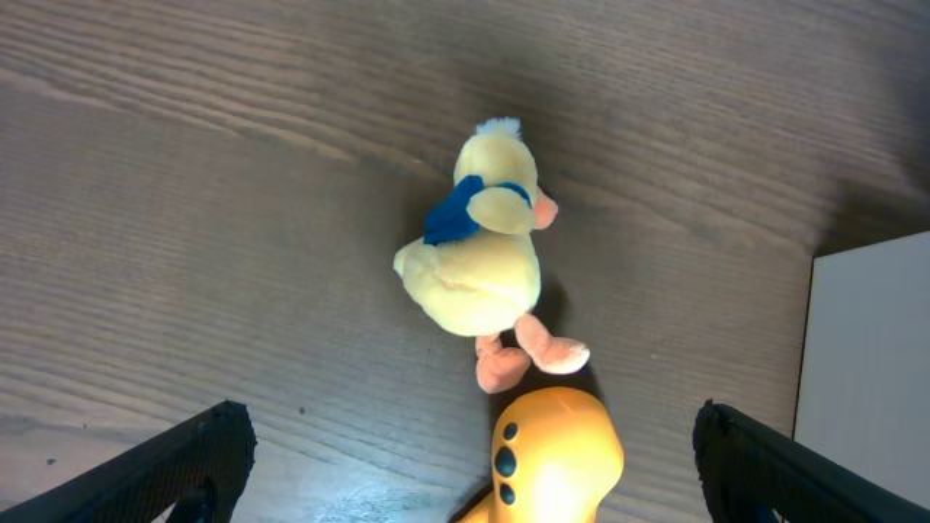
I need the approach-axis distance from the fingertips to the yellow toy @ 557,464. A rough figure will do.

0.08 metres.

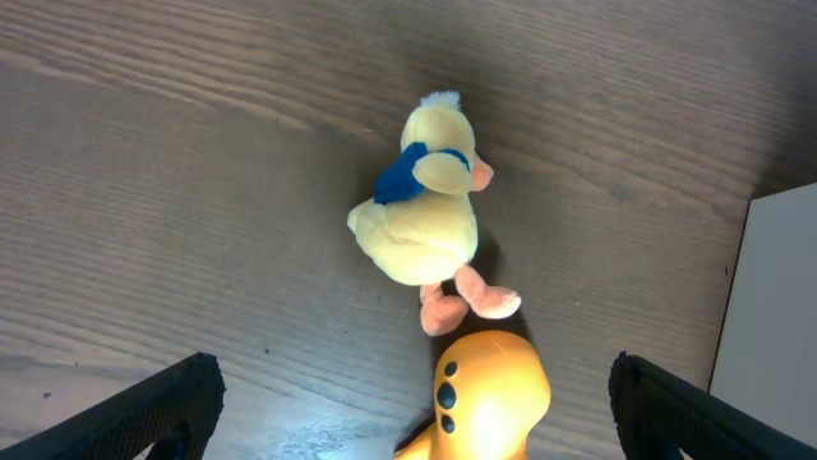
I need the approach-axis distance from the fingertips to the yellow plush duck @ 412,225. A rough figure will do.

0.14 metres.

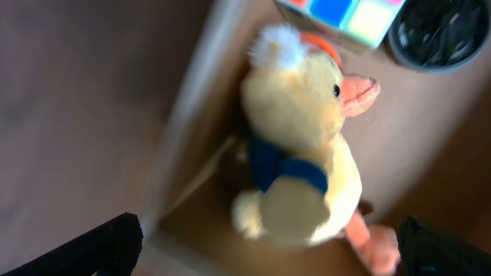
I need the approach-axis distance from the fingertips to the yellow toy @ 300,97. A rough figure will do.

0.05 metres.

